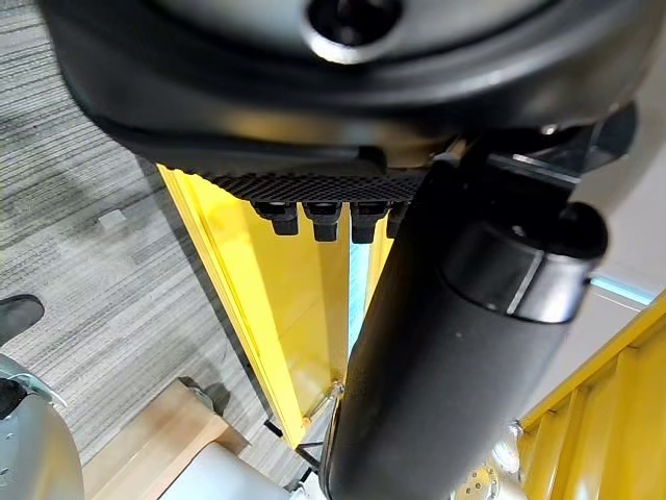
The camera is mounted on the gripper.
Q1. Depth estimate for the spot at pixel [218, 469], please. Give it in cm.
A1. About 84.9 cm

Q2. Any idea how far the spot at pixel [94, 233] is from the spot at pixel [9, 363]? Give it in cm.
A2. About 33.7 cm

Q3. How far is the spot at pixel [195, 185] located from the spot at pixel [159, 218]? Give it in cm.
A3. About 24.2 cm

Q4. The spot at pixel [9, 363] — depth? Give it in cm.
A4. About 34.2 cm

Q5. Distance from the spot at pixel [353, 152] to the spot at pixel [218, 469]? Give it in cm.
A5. About 103.3 cm

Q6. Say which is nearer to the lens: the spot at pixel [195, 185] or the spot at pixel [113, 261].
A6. The spot at pixel [195, 185]

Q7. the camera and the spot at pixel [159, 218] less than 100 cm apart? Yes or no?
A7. Yes

